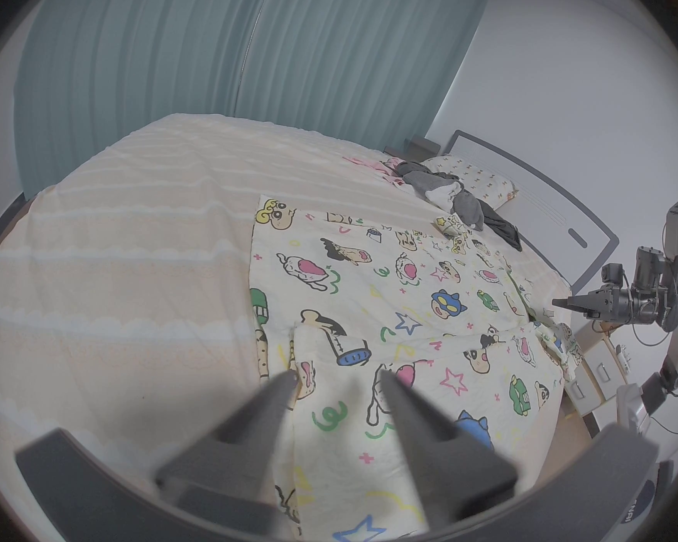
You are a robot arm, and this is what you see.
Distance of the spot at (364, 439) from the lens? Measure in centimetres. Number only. 8.6
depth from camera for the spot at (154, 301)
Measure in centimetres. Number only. 11.2
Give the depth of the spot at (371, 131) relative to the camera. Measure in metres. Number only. 1.437
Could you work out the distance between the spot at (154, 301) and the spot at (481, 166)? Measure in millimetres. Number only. 1882
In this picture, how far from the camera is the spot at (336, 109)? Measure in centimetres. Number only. 118.2
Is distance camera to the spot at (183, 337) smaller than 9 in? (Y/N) Y
